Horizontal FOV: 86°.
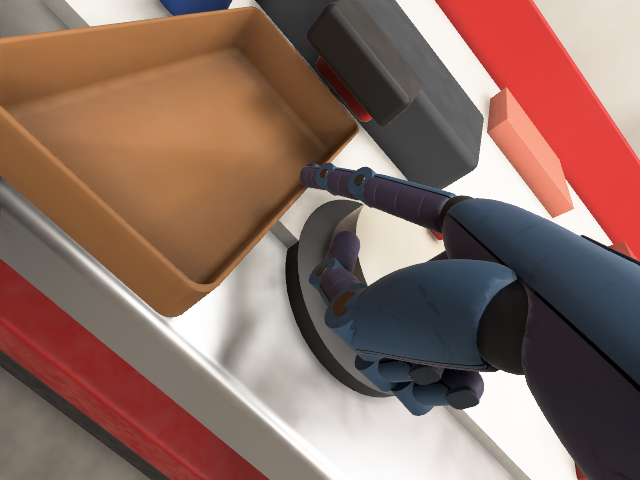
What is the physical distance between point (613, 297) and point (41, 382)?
955 millimetres

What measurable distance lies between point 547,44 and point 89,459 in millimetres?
1762

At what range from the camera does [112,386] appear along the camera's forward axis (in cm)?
61.4

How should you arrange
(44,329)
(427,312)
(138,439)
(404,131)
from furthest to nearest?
(138,439)
(44,329)
(404,131)
(427,312)

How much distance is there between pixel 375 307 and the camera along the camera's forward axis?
105 millimetres

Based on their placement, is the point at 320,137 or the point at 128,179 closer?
the point at 128,179

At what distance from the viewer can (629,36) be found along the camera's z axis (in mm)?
1406

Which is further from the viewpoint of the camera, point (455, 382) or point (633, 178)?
point (633, 178)

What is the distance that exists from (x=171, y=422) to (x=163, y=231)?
0.606 m

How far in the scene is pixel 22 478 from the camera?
0.755 m

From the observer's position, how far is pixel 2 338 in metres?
0.616

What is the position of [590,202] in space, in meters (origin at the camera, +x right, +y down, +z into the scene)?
(1.040, -0.144, 1.326)

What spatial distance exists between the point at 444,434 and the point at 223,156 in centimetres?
28.6

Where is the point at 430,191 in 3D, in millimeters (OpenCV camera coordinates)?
(45, -20, 141)

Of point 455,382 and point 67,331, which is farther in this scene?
point 67,331

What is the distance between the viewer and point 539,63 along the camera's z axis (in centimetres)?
114.8

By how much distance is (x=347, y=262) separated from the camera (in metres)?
0.167

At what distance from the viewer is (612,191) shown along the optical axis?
4.186ft

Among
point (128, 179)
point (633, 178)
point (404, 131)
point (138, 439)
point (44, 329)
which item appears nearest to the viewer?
point (128, 179)

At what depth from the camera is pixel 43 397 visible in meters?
0.806

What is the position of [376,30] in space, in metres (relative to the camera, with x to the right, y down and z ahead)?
(0.044, -0.162, 0.267)

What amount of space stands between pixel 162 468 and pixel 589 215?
1.576 m

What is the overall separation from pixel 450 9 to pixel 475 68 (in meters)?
0.245
